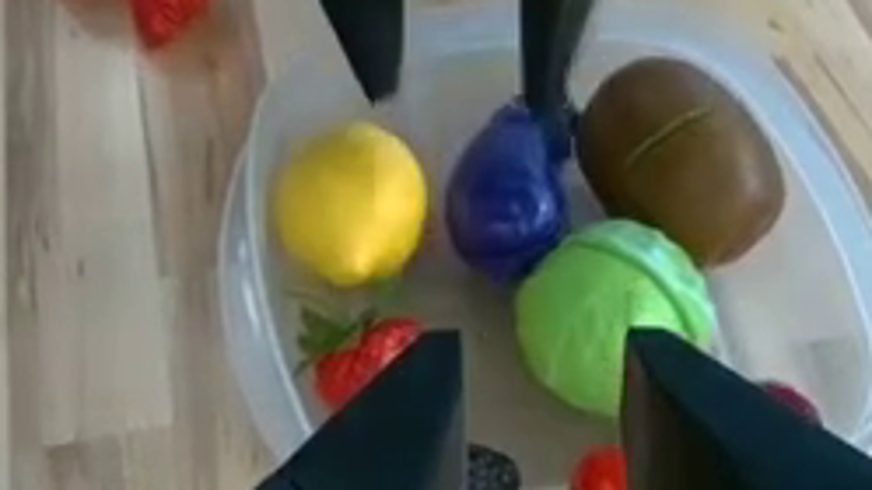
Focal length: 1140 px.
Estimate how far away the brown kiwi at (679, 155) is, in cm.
32.6
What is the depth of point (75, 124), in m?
0.38
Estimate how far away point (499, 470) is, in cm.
30.7
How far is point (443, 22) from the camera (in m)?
0.42
